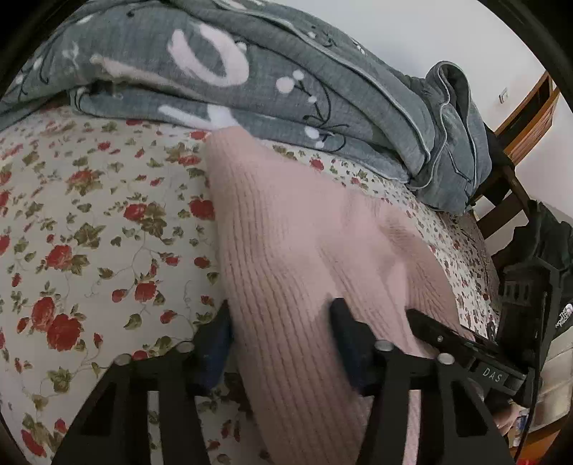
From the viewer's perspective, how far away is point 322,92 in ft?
0.727

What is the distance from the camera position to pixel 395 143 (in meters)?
0.310

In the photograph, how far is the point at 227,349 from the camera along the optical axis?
9.1 centimetres

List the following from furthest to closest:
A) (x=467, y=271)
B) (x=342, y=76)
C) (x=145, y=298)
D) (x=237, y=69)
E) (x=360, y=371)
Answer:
(x=467, y=271) → (x=342, y=76) → (x=237, y=69) → (x=145, y=298) → (x=360, y=371)

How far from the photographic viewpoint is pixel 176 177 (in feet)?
0.535

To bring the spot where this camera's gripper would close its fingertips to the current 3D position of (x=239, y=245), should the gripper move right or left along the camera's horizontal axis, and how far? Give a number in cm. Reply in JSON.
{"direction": "left", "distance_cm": 2.4}

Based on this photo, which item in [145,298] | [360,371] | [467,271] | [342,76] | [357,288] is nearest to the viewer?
[360,371]

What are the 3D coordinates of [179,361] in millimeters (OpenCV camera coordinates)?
(-38, 42, 67)

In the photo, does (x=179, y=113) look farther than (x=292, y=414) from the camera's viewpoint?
Yes

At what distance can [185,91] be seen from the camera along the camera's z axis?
0.168 metres

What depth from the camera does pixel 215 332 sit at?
85mm

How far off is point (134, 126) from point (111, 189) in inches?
3.57

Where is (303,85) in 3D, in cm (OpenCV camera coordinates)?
(2.5, -19.4, 20.8)

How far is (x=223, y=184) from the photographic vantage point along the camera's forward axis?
0.142 meters

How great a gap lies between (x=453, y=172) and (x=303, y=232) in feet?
1.557

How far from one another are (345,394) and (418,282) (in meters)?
0.129

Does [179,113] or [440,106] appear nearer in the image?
[179,113]

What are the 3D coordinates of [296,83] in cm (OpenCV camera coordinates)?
(1.6, -19.3, 20.3)

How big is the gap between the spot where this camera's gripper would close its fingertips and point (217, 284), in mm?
43

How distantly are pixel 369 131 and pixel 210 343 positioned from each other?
1.145ft

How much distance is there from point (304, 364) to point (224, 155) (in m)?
0.149

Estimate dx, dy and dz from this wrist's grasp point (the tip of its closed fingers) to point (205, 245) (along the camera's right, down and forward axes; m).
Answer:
(-0.053, -0.037, 0.014)

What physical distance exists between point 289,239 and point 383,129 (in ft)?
0.925

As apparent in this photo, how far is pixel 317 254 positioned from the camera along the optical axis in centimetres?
13.2

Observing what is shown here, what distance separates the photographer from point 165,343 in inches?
3.92

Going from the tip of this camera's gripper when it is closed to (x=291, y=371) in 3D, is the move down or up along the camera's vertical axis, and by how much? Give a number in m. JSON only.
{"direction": "down", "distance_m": 0.018}
